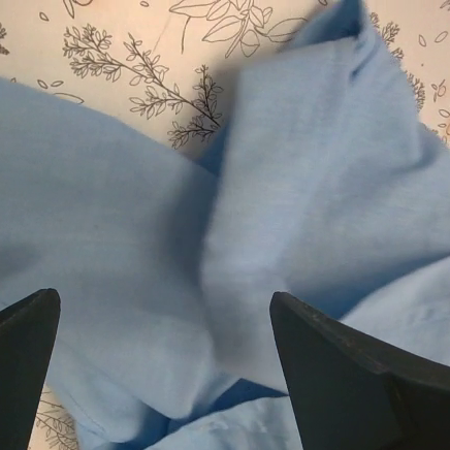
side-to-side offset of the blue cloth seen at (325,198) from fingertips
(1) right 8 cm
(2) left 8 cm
(1) right 8 cm
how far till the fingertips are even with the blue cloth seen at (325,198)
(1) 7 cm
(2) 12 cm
(1) 7 cm
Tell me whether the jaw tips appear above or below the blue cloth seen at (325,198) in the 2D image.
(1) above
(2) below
(2) below
